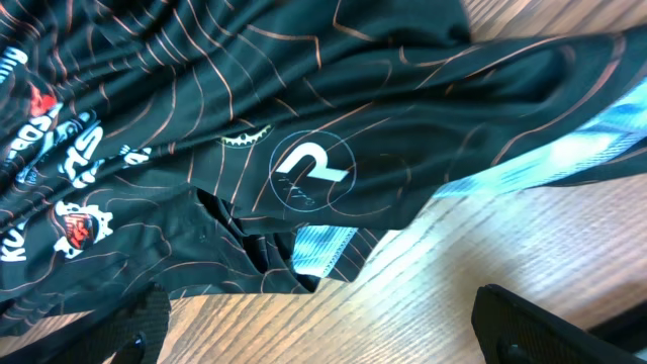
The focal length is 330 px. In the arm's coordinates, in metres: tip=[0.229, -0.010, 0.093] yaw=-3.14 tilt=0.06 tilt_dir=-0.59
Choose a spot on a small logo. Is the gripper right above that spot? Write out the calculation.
Small logo: at (313, 177)
Where the gripper would land: (329, 186)
Gap right in the image ≈ -0.008 m
Gap up in the image ≈ 0.004 m
Image right, in the arm's axes = (cos(yaw), sin(yaw)) = (cos(-3.14), sin(-3.14)) = (-1.000, -0.002)
Image up, in the arm's axes = (-sin(yaw), cos(yaw)) = (0.002, -1.000)
Move = gap right · image right + gap up · image up = -0.008 · (-1.000, -0.002) + 0.004 · (0.002, -1.000) = (0.008, -0.004) m
New position = tip + move = (0.229, -0.010) + (0.008, -0.004) = (0.237, -0.014) m
Distance to move = √(0.008² + (-0.004)²) = 0.009 m
Lined up (within 0.02 m)? 0.009 < 0.02, so yes
